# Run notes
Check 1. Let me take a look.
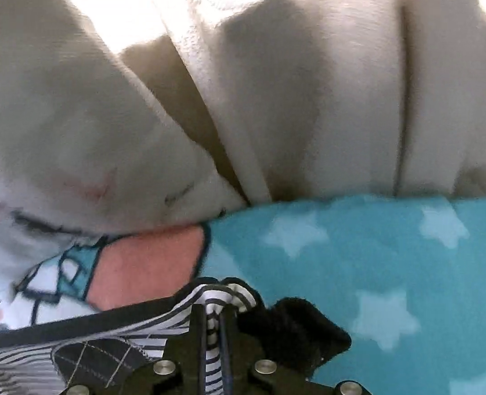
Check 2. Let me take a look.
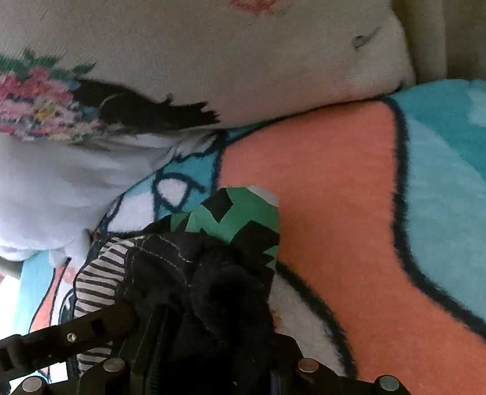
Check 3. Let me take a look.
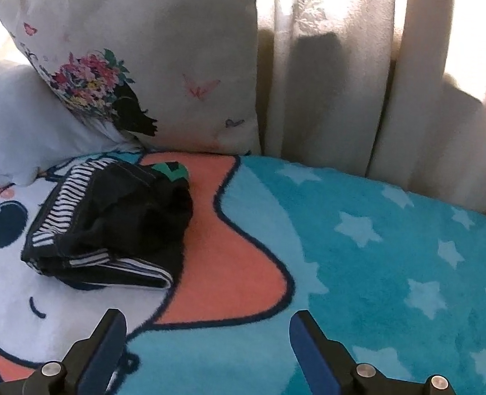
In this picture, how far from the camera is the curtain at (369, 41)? Around 273 mm
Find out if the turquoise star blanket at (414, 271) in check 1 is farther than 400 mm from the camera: Nope
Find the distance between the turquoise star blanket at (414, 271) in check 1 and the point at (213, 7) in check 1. Around 246 mm
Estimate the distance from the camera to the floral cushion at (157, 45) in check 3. Around 239 mm
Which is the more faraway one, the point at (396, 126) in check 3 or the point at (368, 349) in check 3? The point at (396, 126) in check 3
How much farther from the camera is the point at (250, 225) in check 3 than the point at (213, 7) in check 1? 140 mm
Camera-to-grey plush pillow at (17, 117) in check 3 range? Around 294 mm
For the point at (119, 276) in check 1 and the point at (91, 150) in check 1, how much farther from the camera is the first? Around 69 mm
